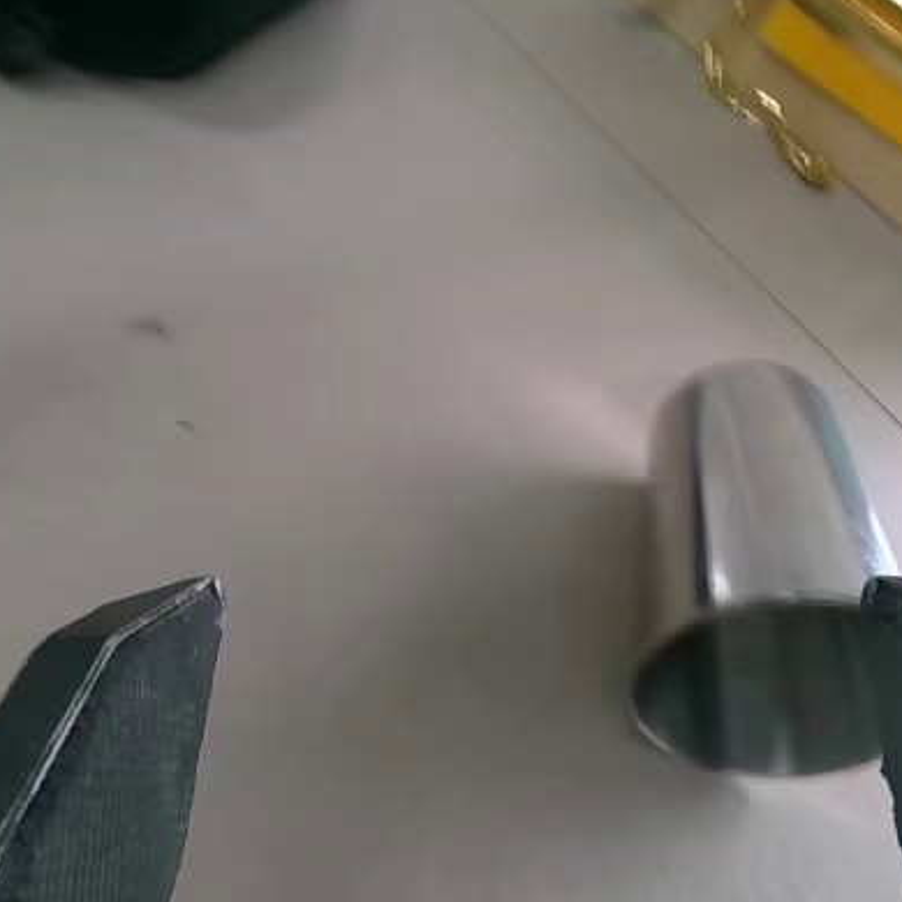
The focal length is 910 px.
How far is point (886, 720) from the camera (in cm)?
9.3
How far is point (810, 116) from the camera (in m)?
0.376
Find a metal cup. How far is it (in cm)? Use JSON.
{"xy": [769, 542], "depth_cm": 17.8}
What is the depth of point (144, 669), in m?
0.079
